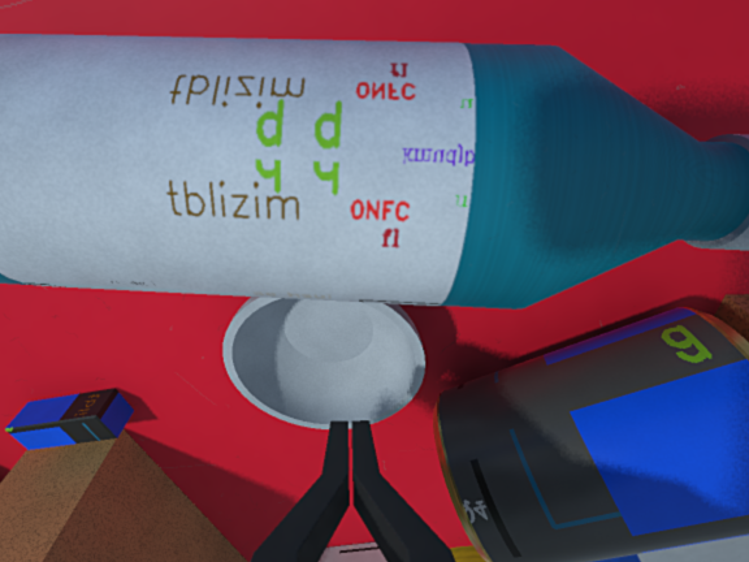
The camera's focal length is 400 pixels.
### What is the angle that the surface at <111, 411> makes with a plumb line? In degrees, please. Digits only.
0

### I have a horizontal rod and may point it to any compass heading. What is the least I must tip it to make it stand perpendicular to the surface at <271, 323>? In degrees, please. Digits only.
58

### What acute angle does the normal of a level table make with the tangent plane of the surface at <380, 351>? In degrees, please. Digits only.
59

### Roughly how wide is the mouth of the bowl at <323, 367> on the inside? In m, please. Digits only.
0.08

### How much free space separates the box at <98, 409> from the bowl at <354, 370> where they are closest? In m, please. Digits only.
0.09

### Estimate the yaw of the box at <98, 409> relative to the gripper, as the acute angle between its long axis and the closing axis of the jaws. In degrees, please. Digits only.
15

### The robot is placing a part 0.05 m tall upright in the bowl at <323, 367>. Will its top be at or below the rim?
no

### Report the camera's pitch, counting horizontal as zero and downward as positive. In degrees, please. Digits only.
55

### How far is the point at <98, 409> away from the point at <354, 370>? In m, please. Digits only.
0.14

